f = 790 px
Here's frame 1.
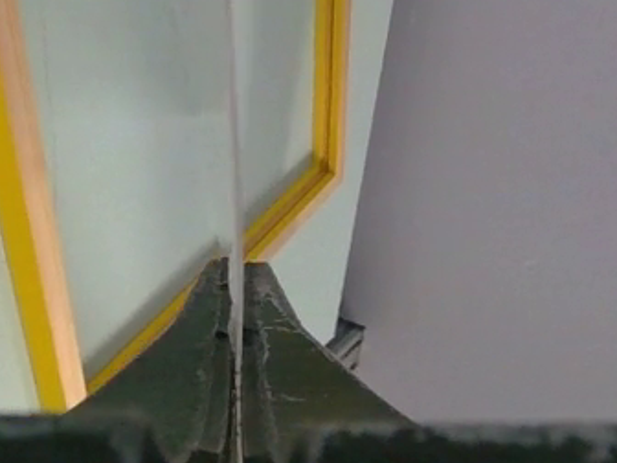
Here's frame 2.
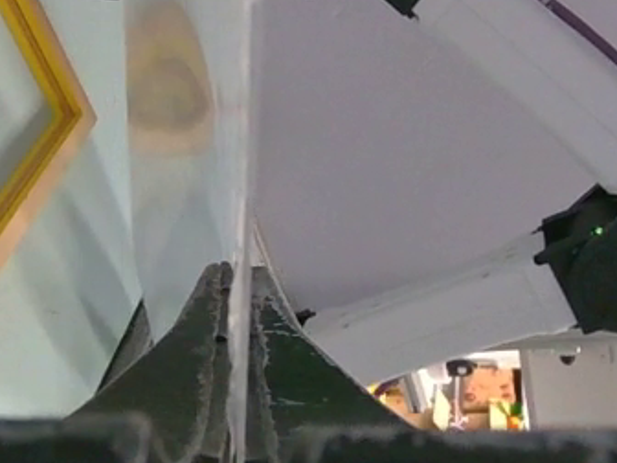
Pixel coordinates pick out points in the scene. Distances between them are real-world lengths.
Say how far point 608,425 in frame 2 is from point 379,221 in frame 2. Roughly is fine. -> 23 inches
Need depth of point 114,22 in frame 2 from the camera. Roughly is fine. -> 26 inches
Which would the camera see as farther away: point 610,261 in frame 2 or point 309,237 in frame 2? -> point 309,237 in frame 2
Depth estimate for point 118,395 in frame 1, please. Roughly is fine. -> 3 inches
